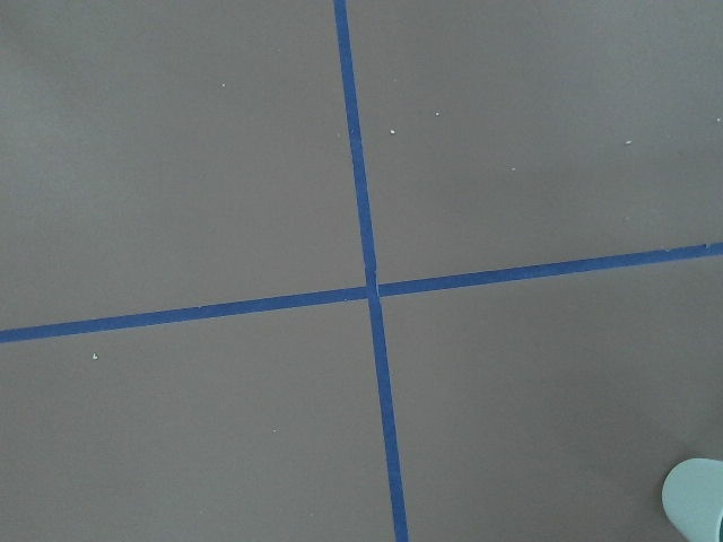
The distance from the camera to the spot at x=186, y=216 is 0.422m.
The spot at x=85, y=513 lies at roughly 0.399m from the camera.
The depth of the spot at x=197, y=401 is 0.407m.
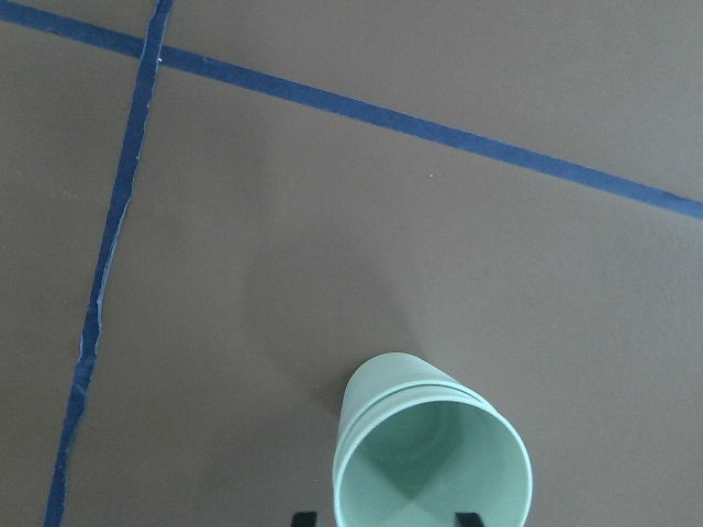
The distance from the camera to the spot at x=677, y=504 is 0.319m.
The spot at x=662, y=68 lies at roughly 0.283m from the camera.
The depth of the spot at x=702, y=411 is 0.313m.
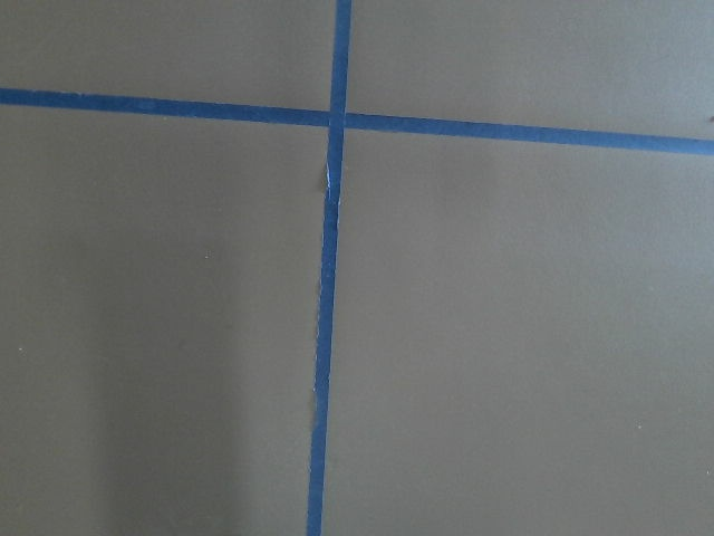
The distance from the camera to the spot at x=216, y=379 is 0.325m.
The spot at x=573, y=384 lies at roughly 0.339m from the camera.
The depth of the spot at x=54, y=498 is 0.324m.
